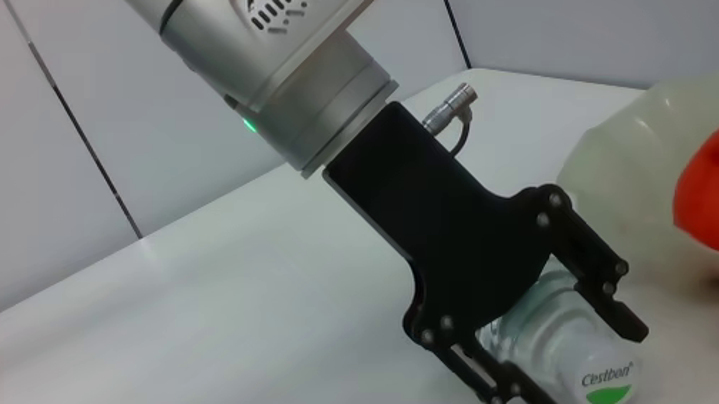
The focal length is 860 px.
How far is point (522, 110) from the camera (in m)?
0.778
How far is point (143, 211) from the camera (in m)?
0.878
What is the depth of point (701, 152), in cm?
43.8
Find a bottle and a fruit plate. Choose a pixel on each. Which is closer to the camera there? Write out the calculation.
Bottle: at (552, 334), depth ≈ 37.6 cm
Fruit plate: at (622, 170), depth ≈ 51.2 cm
Comparison: 37.6 < 51.2
Answer: bottle
